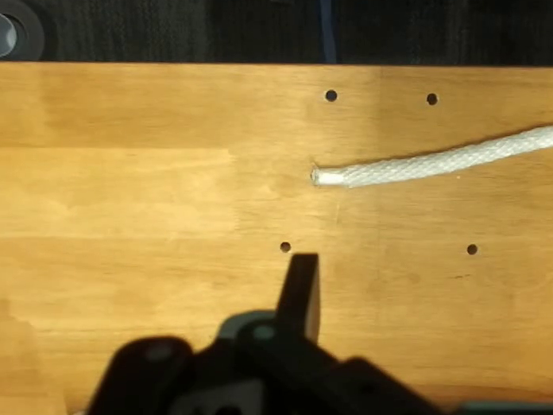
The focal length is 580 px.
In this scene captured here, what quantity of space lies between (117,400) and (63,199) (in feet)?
1.474

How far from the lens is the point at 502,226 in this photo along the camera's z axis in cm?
47.1

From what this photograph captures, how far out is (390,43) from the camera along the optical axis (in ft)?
3.862

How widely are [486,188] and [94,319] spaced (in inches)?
14.19

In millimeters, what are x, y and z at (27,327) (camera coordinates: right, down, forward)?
(-216, 106, 558)

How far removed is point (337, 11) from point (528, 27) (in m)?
0.393

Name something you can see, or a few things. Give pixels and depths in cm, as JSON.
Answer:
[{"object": "table", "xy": [98, 281], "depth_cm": 53.7}]

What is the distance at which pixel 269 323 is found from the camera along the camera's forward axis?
11.9cm

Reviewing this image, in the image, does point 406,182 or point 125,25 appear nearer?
point 406,182

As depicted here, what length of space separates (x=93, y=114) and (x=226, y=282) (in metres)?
0.175

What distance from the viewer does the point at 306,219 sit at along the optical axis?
0.495 meters

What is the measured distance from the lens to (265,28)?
1205 millimetres

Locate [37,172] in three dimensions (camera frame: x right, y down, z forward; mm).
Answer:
(-193, -28, 519)

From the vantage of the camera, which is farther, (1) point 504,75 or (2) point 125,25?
(2) point 125,25

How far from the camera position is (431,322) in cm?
50.2

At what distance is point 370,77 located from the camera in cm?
45.7

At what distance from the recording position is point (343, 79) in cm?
46.1

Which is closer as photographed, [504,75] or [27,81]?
[504,75]
